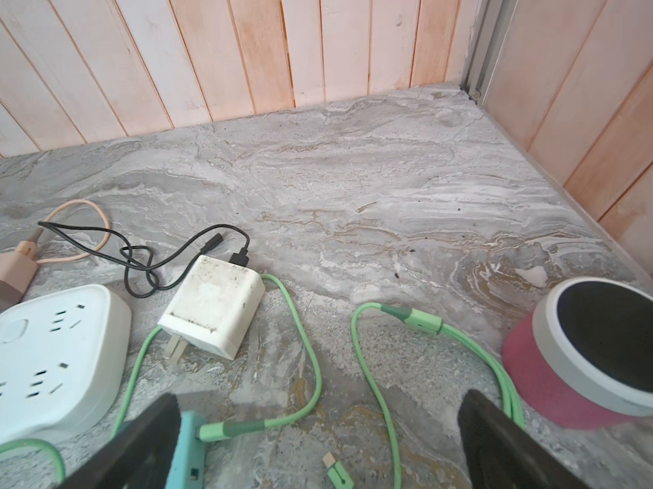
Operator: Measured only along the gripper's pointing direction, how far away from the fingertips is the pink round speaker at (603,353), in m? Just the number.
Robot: 0.034
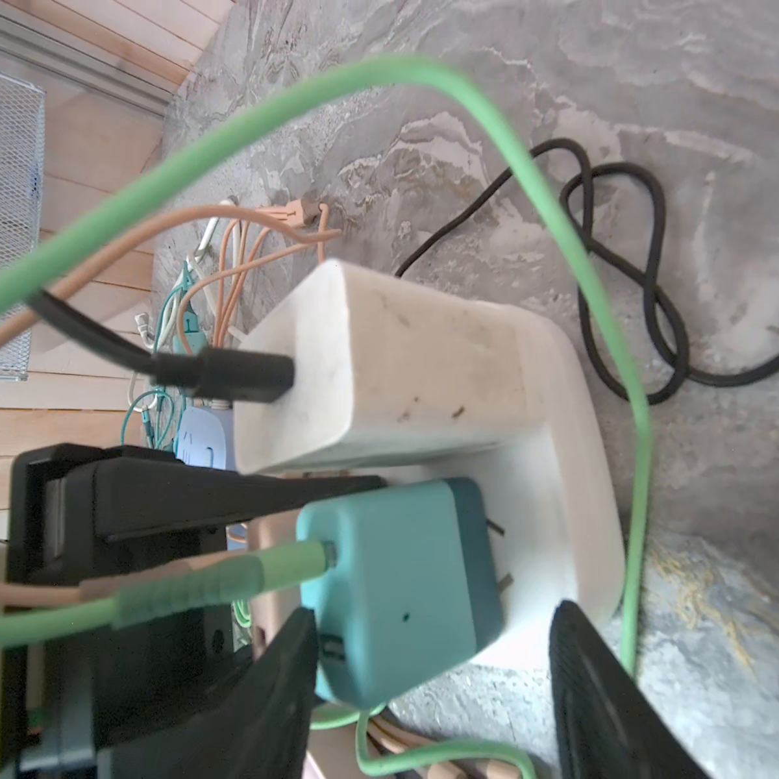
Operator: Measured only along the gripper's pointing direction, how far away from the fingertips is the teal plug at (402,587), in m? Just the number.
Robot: 0.007
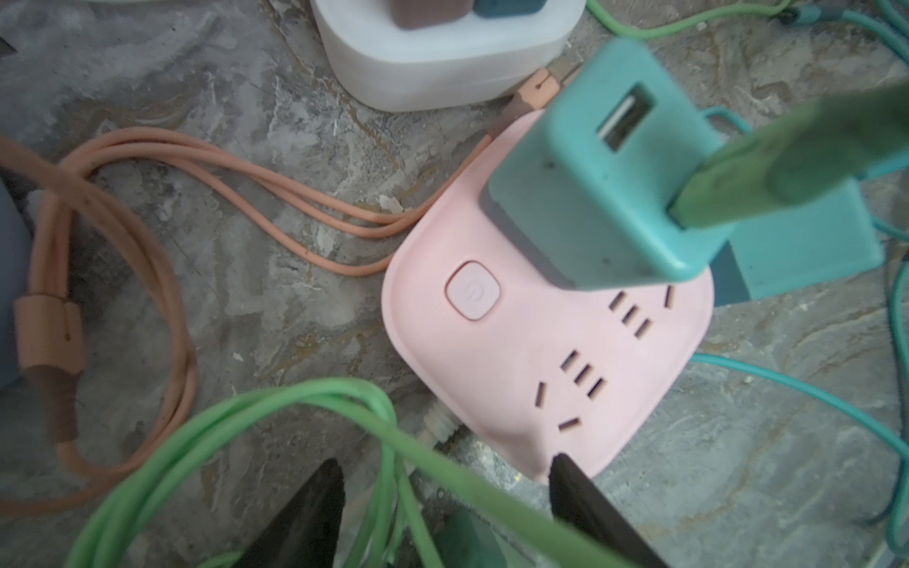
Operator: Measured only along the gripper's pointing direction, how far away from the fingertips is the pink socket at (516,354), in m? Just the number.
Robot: 0.020
